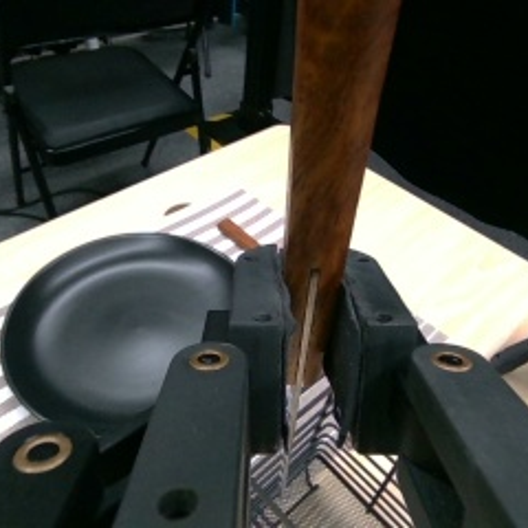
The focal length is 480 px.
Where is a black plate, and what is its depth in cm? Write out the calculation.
Location: (106, 313)
Edges: (37, 415), (172, 235)
Apparent size = √((172 - 37)² + (415 - 235)²) = 225 px
True size ≈ 19.7 cm
Distance = focal length × true size / apparent size = 480 × 19.7 / 225 = 42.0 cm
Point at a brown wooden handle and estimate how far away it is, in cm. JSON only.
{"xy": [346, 27], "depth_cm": 5.9}
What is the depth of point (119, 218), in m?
0.520
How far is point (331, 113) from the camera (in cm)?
6.7
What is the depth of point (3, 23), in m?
0.918
